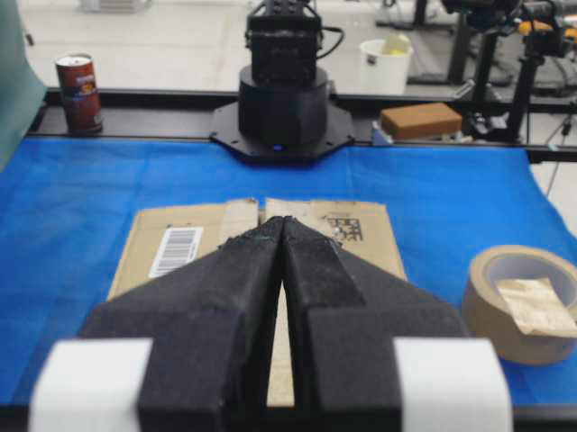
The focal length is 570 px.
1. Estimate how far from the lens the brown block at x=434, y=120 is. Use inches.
It's about 33.5 in away.
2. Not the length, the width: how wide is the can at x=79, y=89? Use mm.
Around 54 mm across.
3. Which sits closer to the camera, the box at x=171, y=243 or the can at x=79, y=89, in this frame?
Going with the box.
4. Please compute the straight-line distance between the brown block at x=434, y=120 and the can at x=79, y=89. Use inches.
roughly 20.8 in
